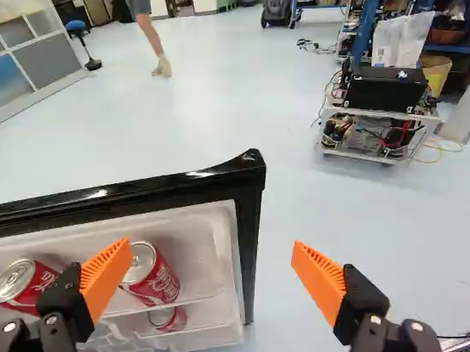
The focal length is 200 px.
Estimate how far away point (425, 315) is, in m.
0.721
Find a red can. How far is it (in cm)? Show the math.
Position in the image: (20, 284)
Opposite edges: (11, 308), (36, 260)
Size in pixels = √((36 − 11)² + (308 − 260)²) = 54 px
Real size ≈ 6.5 cm
Depth = focal length × real size / size in pixels = 200 × 6.5 / 54 = 24.1 cm
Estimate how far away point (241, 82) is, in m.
2.344
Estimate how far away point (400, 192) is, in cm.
109.9
